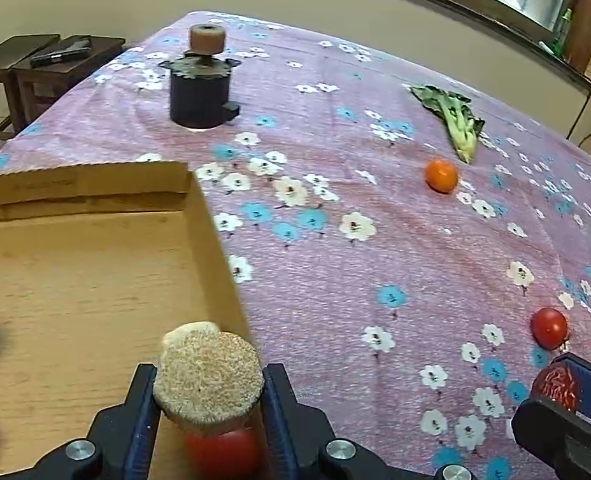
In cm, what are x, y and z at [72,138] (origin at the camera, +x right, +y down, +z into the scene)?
(-18.5, -9.2, 28.8)

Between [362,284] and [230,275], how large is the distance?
103 mm

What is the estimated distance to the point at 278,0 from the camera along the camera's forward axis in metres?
1.138

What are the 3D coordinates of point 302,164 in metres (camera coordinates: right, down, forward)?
(0.007, -0.065, 0.338)

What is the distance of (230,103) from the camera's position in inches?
13.83

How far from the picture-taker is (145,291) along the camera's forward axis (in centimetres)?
21.1

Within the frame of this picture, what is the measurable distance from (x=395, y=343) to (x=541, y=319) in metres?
0.134

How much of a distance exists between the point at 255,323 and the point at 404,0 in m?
1.269

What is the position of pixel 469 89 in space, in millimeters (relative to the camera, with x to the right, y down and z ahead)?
(334, -278, 644)

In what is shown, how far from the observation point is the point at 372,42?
3.952 feet

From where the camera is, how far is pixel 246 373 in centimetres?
10.5

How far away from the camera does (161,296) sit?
0.698 feet

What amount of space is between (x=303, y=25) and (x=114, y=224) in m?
1.203

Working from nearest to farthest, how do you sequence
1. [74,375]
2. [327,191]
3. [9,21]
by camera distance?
[74,375], [327,191], [9,21]

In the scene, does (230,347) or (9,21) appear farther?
(9,21)

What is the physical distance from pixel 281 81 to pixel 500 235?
1.002 ft

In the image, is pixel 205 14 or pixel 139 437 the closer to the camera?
pixel 139 437

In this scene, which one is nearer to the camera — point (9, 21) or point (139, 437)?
point (139, 437)

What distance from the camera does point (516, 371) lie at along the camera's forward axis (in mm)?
245

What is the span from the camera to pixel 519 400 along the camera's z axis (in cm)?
22.8

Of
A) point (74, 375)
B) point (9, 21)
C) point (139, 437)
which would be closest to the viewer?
point (139, 437)

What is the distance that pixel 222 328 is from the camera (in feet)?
0.651

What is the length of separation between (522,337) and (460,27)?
4.005ft
